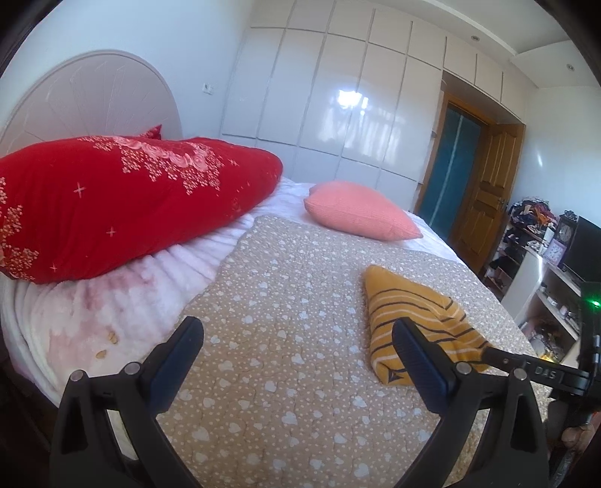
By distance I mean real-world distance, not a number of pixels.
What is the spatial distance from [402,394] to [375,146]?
7.442ft

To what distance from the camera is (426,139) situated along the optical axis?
191.5 cm

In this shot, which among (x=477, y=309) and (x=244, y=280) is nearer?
(x=244, y=280)

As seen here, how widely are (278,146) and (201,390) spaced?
2.317 meters

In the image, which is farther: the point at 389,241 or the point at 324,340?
the point at 389,241

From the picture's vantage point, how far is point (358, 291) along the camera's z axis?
1.573 ft

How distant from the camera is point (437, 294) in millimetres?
404

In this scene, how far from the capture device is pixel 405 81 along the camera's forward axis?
5.481ft

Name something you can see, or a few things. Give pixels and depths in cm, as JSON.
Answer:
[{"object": "big red pillow", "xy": [124, 203], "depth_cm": 29.8}, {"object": "pink cushion", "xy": [361, 212], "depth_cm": 72.7}]

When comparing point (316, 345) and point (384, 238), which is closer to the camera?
point (316, 345)

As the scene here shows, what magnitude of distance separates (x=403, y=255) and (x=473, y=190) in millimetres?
3045

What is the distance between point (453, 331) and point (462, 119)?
144.80 inches

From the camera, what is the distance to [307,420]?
207 millimetres

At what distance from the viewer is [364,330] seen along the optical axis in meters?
0.374

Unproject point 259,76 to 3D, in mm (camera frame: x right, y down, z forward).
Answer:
(-393, -1812, 1853)

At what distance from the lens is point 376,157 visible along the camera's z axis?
208.7 centimetres

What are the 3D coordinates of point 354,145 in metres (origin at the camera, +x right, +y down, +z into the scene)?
(0.566, -1.048, 2.067)

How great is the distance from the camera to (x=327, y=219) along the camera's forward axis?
2.445 ft
